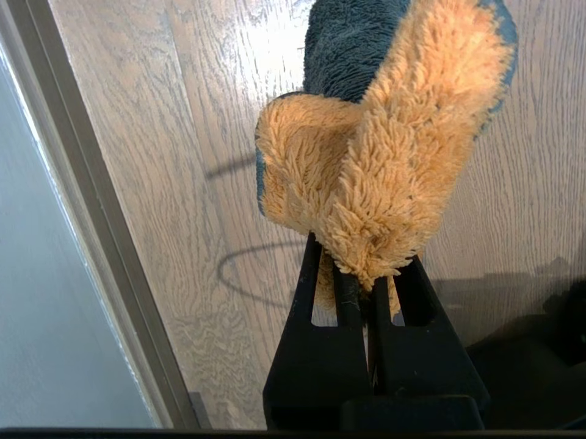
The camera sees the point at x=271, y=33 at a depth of 44.0 cm.
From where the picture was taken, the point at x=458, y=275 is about 54.7 cm away.
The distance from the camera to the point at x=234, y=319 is 60.7 cm.
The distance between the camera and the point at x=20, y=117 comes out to 41.3 cm.
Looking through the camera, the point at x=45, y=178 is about 44.0 cm away.
